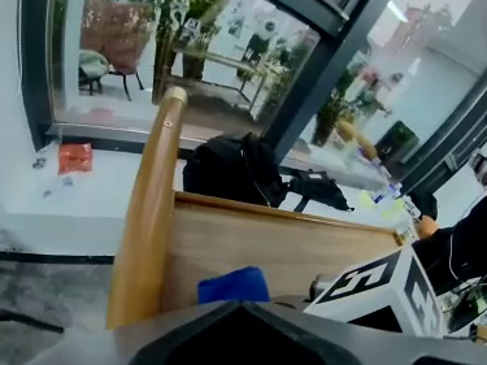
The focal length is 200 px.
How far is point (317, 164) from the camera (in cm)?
109.9
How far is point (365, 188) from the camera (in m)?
1.35
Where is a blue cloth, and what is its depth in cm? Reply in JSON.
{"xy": [247, 283], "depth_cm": 18.6}
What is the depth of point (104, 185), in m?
0.54
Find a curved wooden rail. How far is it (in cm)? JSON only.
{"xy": [140, 260], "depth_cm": 9.1}
